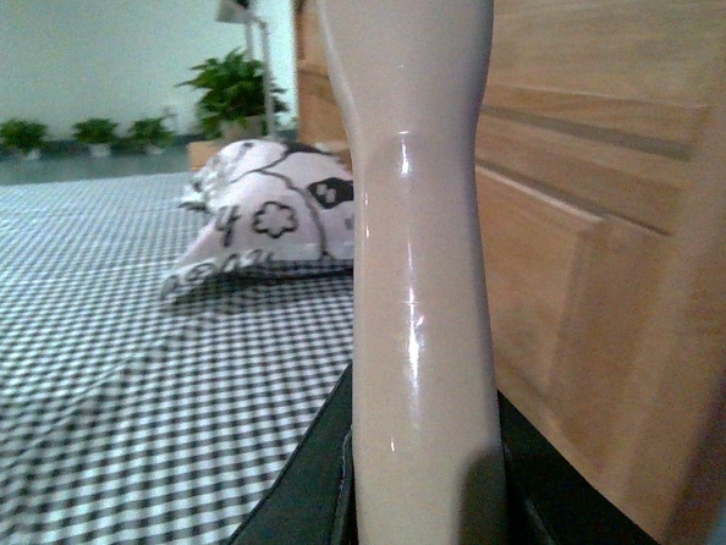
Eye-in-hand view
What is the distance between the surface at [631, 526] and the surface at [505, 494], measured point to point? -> Just about 0.7 in.
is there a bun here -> no
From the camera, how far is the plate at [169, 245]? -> I can't tell, because I don't see any plate.
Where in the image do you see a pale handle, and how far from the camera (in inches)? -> [423, 276], 3.2 in
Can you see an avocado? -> no
